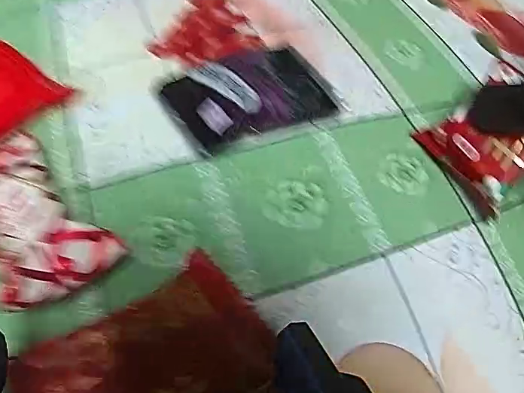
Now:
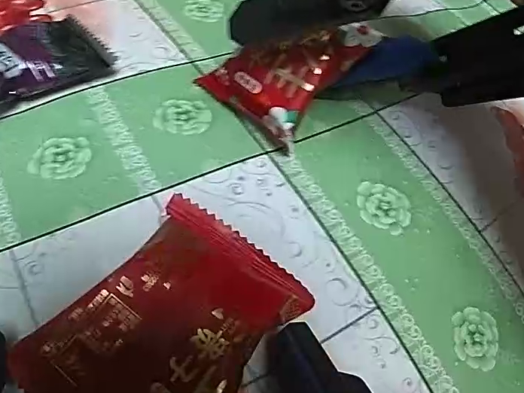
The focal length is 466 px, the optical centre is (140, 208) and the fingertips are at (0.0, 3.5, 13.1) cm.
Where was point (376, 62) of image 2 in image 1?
out of view
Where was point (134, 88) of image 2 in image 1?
[357, 136]
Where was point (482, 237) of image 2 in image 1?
out of view
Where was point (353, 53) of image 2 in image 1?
out of view
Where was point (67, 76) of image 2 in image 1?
[297, 116]
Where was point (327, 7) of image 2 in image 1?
out of view
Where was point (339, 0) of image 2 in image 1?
out of view
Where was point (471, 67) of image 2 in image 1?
out of view
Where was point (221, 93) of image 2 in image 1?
[436, 153]
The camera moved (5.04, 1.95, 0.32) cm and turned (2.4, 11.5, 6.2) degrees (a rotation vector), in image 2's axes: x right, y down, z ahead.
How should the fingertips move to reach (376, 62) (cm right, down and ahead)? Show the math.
Match in image 1: out of view, so can't triangulate
Depth by eye ≈ 15.7 cm
Right of the camera ≈ 9.1 cm
Down from the camera ≈ -5.6 cm
Offset = (right, down, depth) - fingertips = (9.1, -5.6, 15.7) - (0.0, 3.5, 13.1) = (9.1, -9.1, 2.6) cm
Would the fingertips close on that exact spot? no
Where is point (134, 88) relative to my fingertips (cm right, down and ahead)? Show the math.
Match in image 1: (357, 136)
Lens distortion: too large to triangulate
Depth by eye ≈ 18.2 cm
Right of the camera = (x - centre x) * depth / focal length = (134 - 140) * 18.2 / 466 = -0.2 cm
Down from the camera = (y - centre y) * depth / focal length = (88 - 208) * 18.2 / 466 = -4.7 cm
Offset = (right, down, depth) - fingertips = (-0.2, -4.7, 18.2) - (0.0, 3.5, 13.1) = (-0.2, -8.2, 5.1) cm
Would the fingertips close on that exact spot? no
